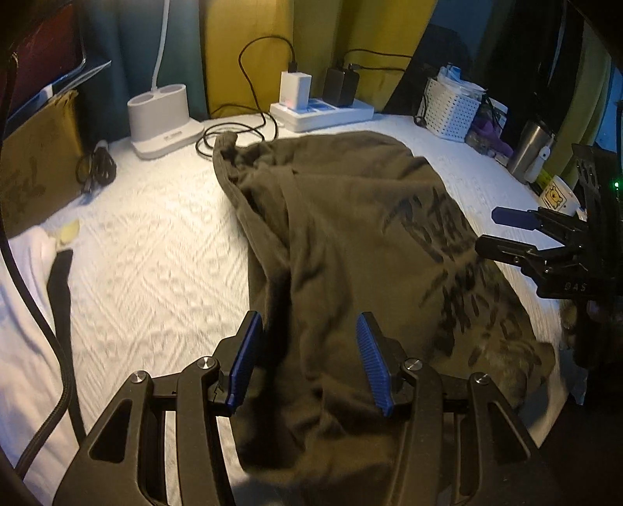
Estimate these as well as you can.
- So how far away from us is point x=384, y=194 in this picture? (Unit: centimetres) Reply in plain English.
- Point x=384, y=194 has a depth from the camera of 19 cm.
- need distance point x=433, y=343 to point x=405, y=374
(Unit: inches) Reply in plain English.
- The distance of point x=433, y=343 from point x=405, y=374 is about 3 in.
